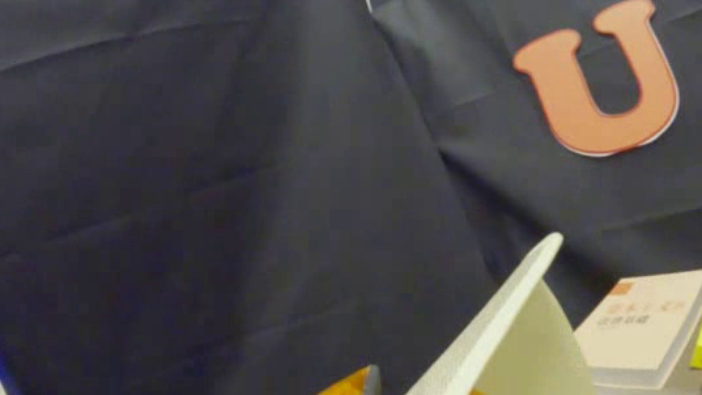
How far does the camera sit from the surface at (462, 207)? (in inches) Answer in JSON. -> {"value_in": 38.7}
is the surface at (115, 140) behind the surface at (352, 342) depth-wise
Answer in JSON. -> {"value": false}
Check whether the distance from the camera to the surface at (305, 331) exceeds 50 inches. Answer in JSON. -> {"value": false}
